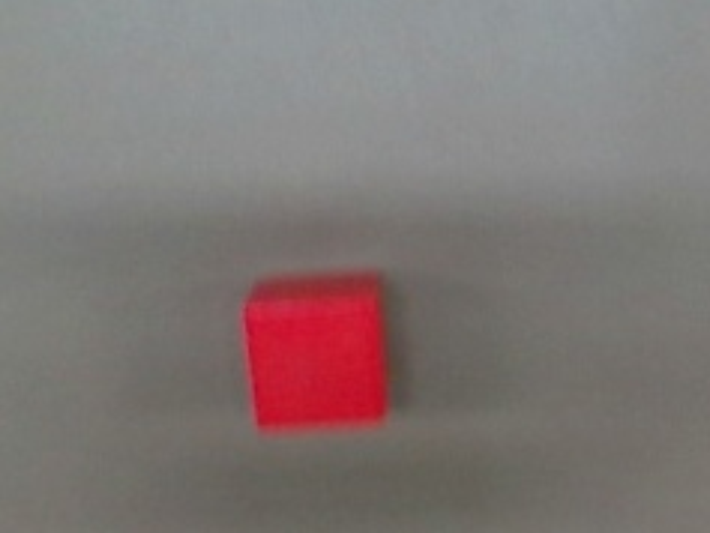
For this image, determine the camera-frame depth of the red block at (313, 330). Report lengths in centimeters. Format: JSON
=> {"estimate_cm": 41.7}
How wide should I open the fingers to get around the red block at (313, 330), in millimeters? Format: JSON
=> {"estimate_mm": 51}
